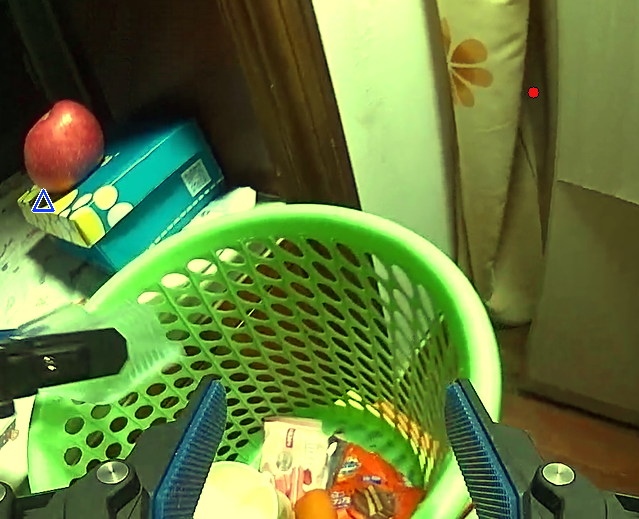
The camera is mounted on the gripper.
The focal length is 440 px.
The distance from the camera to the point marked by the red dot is 59.0 cm.
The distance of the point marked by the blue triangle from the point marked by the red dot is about 68.5 cm.
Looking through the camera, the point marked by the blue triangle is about 40.3 cm away.
